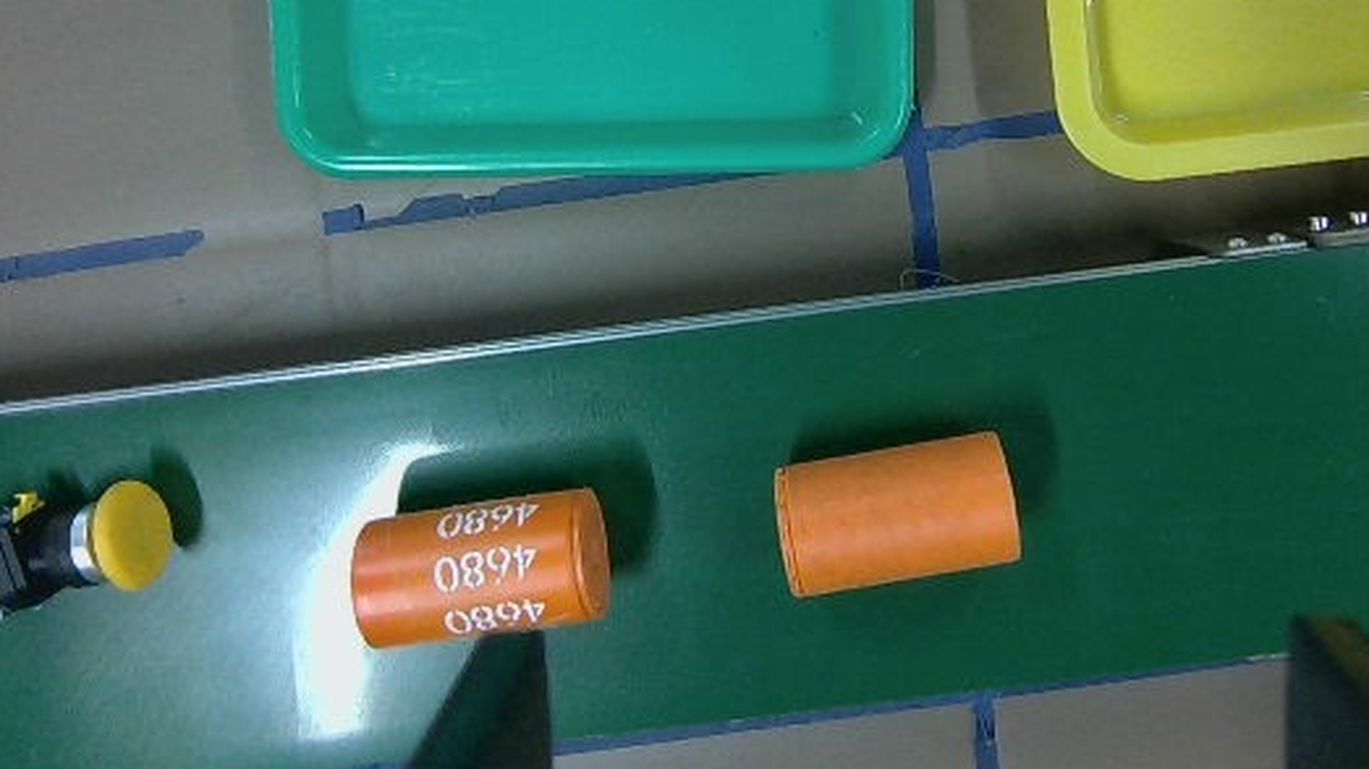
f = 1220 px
Query: how wide would u say the yellow-capped button is
Round it. Spell it out.
Result: three centimetres
Query: If I'm looking through this camera, how far away is the yellow-capped button? Round it. Spell it out.
Result: forty-three centimetres
